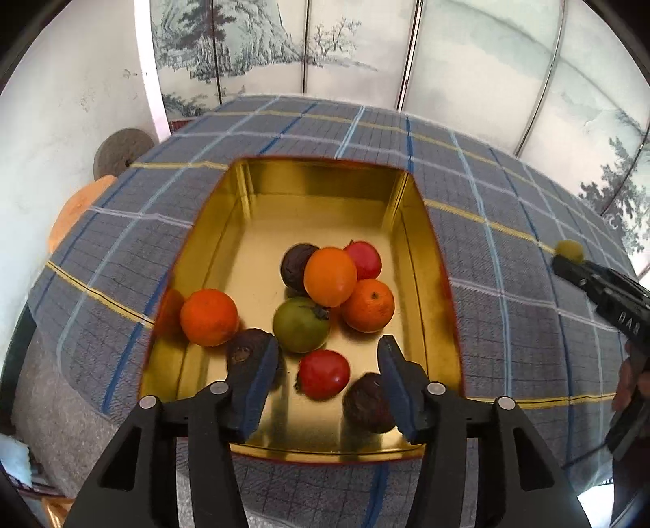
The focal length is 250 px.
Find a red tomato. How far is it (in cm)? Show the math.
Pixel: (323, 373)
Opposite edges: (297, 375), (350, 375)
Size in the image = 350 − 297 = 53 px
Real size ≈ 3.1 cm
Distance from the camera = focal length × real size / size in the image = 250 × 3.1 / 53 = 14.6 cm
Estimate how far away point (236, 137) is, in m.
0.343
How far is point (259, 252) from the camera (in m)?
0.211
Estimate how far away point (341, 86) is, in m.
0.802
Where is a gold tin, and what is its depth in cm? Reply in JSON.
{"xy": [320, 195], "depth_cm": 25.4}
